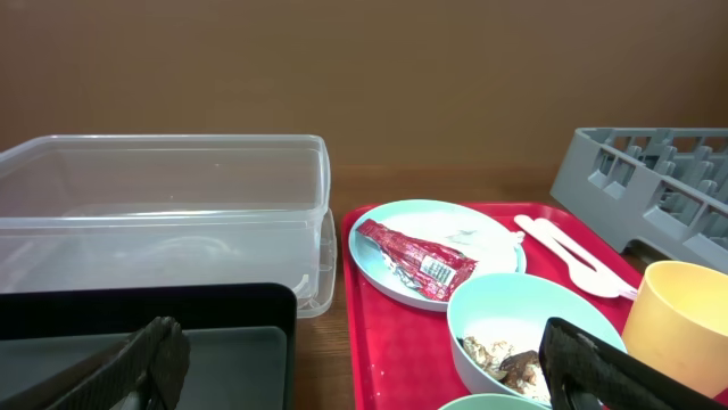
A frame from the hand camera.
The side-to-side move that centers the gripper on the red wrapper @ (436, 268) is 3 in to the right.
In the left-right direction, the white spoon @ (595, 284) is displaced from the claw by 9 in to the right.
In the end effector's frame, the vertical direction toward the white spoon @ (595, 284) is down.
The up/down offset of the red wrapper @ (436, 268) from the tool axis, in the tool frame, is 5 in down.
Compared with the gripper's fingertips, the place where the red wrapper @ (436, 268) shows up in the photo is higher.
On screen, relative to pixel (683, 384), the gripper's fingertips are higher.
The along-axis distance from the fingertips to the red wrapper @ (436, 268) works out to 9 in.
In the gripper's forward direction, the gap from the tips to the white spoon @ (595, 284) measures 9 in.
